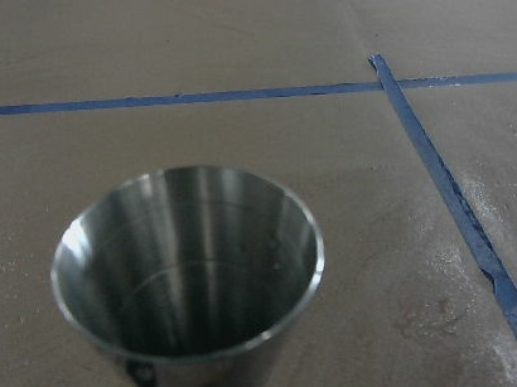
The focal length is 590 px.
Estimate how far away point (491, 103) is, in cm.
35.6
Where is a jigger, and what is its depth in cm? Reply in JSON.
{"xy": [185, 272], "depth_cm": 14.0}
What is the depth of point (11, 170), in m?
0.313
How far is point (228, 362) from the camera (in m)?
0.103
